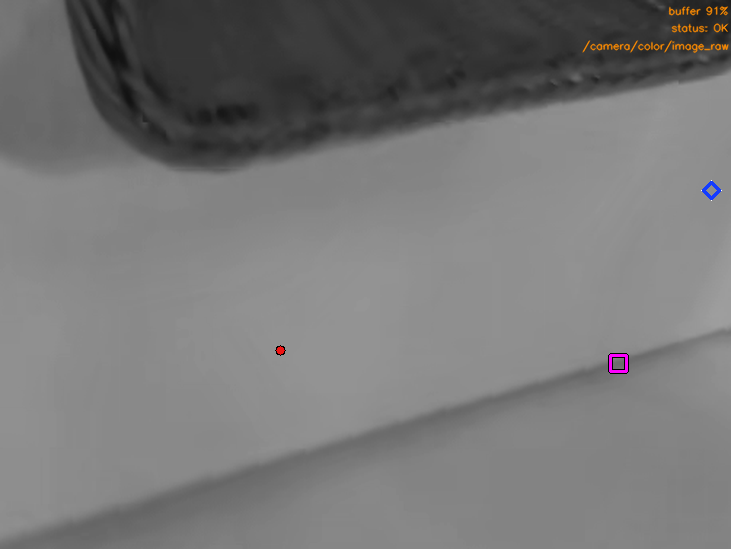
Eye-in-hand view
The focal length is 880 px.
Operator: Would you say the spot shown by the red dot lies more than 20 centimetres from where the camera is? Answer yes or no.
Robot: yes
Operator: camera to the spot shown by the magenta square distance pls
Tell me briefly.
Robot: Roughly 57.6 centimetres from the viewpoint.
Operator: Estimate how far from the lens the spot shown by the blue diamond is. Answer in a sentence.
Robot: I'd estimate 53.1 centimetres.
